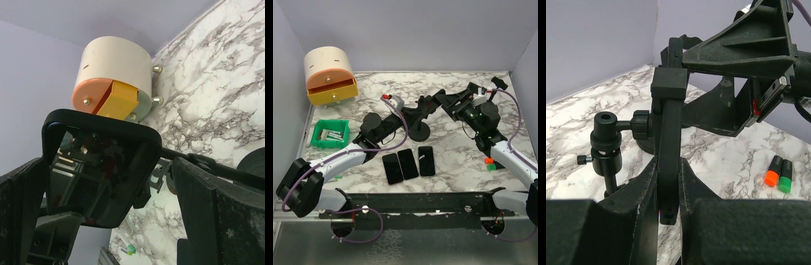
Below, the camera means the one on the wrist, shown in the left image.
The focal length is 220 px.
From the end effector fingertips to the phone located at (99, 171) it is 0.014 m.
